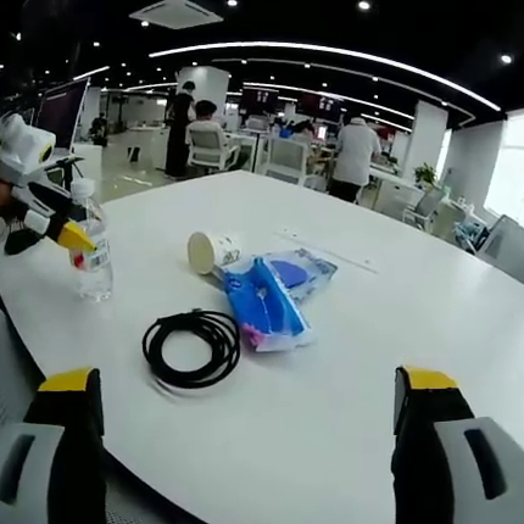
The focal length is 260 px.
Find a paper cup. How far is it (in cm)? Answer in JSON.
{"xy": [210, 250], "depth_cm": 41.2}
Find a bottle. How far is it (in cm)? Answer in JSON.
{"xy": [93, 265], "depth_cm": 29.8}
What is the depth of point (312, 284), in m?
0.45
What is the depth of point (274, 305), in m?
0.34
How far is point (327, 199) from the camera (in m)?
1.07
